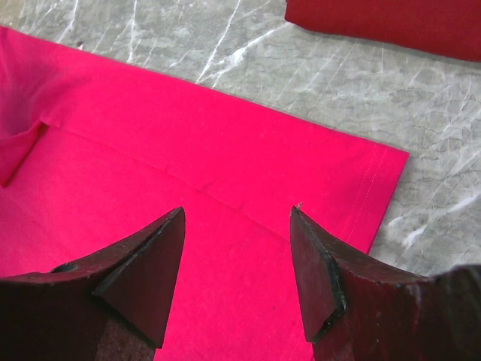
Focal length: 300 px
quick check: the cloth located at x=134, y=143 left or right of the tool tip
Answer: left
How far must I push the gripper forward so the fingertips line up with the cloth located at x=134, y=143? I need it in inches.
Answer: 6.1 inches
